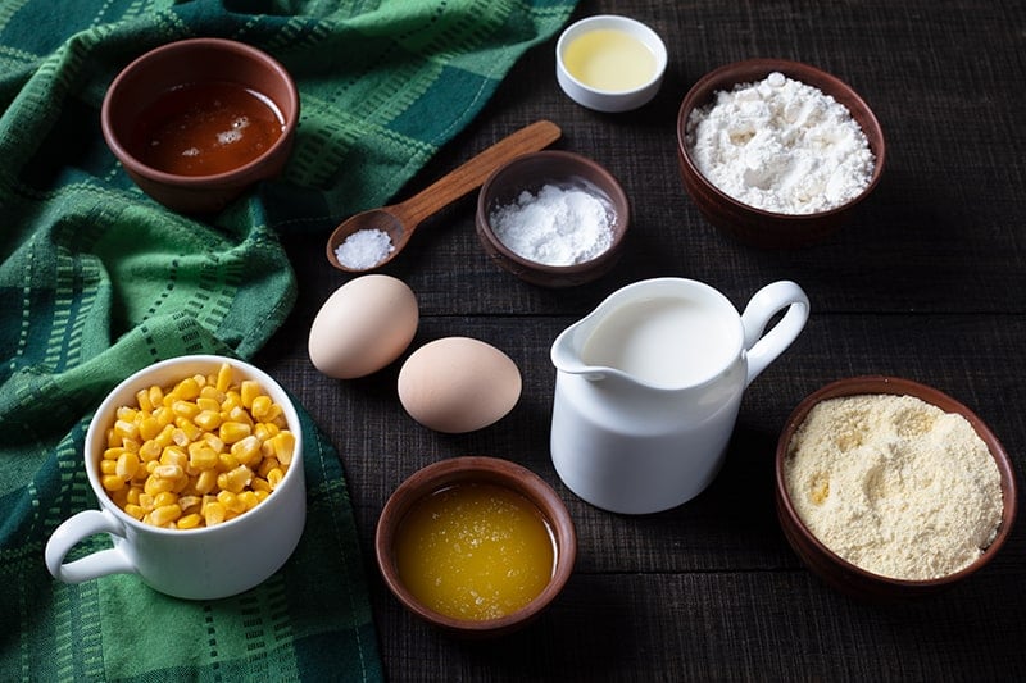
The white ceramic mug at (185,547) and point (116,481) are 4.2 centimeters apart.
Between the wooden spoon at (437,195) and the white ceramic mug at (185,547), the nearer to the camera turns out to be the white ceramic mug.
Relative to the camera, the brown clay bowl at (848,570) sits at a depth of 83.5 centimeters.
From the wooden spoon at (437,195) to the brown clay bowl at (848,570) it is 30.8 centimeters.
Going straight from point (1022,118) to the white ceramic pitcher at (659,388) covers 35.7 centimeters.
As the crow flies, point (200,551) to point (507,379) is 17.0 centimeters.
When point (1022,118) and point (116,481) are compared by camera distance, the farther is point (1022,118).
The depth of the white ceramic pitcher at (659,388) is 82.4 centimeters.
